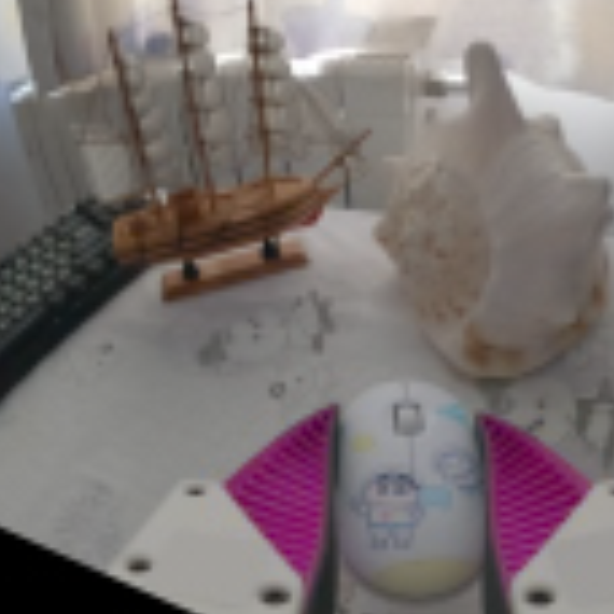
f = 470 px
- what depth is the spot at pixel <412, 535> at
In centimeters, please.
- 10.3 centimeters
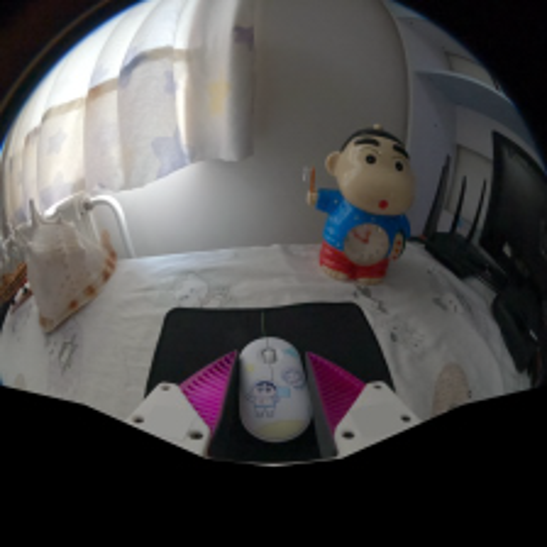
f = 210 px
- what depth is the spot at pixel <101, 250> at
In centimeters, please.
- 28.3 centimeters
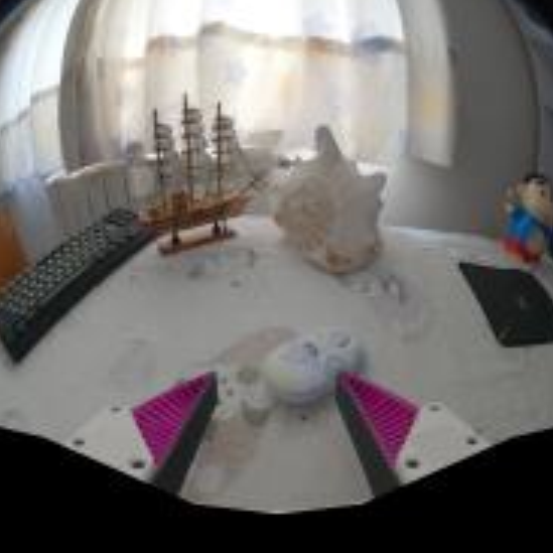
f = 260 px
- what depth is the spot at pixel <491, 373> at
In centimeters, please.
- 20.7 centimeters
